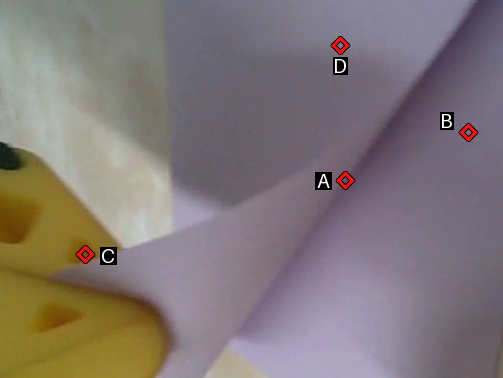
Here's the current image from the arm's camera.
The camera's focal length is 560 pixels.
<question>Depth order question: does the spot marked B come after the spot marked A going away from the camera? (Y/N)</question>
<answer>N</answer>
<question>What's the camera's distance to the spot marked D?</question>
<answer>3.8 in from the camera.</answer>
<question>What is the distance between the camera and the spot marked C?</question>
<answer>Roughly 3.7 in.</answer>
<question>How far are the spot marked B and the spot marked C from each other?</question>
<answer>Somewhere around 2.5 in.</answer>
